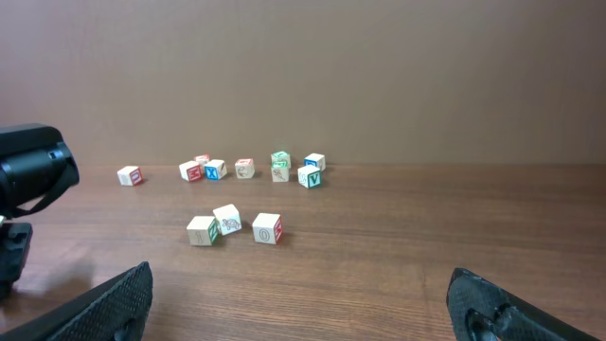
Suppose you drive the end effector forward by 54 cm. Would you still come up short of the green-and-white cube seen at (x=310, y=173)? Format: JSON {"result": false}
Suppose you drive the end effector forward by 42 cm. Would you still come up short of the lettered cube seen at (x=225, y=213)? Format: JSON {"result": false}
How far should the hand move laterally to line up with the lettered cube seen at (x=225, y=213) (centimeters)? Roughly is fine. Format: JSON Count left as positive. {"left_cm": 11}
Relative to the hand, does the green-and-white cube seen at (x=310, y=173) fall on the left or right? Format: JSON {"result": "right"}
